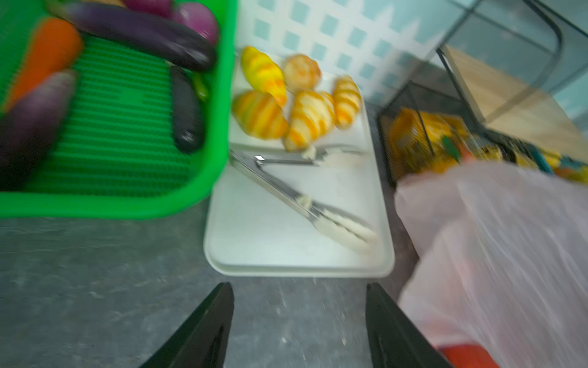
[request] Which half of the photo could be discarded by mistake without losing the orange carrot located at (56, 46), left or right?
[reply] Right
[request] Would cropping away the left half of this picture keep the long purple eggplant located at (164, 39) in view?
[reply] No
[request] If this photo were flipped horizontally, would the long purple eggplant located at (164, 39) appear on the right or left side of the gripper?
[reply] Right
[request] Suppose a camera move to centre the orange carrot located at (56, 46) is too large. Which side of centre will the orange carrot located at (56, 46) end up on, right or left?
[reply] Right
